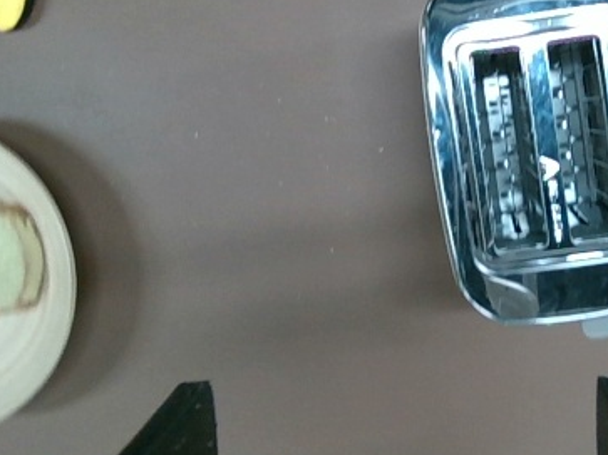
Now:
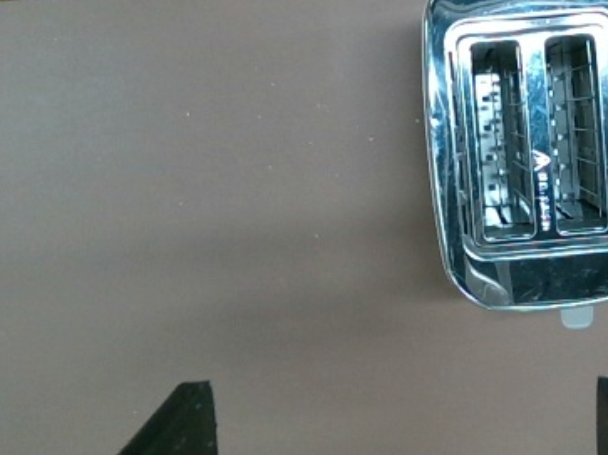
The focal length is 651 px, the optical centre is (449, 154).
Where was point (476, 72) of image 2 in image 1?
[482, 76]
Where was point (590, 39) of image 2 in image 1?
[595, 38]
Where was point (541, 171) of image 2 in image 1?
[551, 179]
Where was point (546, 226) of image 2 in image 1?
[559, 236]
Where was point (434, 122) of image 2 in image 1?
[437, 134]
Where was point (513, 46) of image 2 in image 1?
[515, 50]
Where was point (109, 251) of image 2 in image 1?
[127, 276]
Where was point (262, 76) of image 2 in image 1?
[267, 91]
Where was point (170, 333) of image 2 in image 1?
[191, 355]
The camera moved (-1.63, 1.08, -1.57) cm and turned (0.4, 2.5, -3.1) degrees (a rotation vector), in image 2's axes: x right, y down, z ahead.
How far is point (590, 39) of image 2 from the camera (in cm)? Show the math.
Same point in image 1: (595, 38)
Lens distortion: small
Corrected for the turn = (595, 38) rotated by (-0.4, -2.5, 3.1) degrees = (571, 51)
Disparity in x = 571 − 590 = -19 px
Pixels from centre = 571 − 449 = 122 px
Depth = (focal length × move right − pixels from centre × move ahead) ÷ disparity = (651 × (-1.63) − 122 × (-1.57)) ÷ (-19) = (-1061.13 − (-191.54)) ÷ (-19) = -869.59 ÷ (-19) = 45.8 cm
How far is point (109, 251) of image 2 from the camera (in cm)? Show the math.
Same point in image 1: (127, 276)
Lens distortion: small
Corrected for the turn = (127, 276) rotated by (-0.4, -2.5, 3.1) degrees = (84, 265)
Disparity in x = 84 − 109 = -25 px
Pixels from centre = 84 − 449 = -365 px
Depth = (focal length × move right − pixels from centre × move ahead) ÷ disparity = (651 × (-1.63) − (-365) × (-1.57)) ÷ (-25) = (-1061.13 − 573.05) ÷ (-25) = -1634.18 ÷ (-25) = 65.4 cm
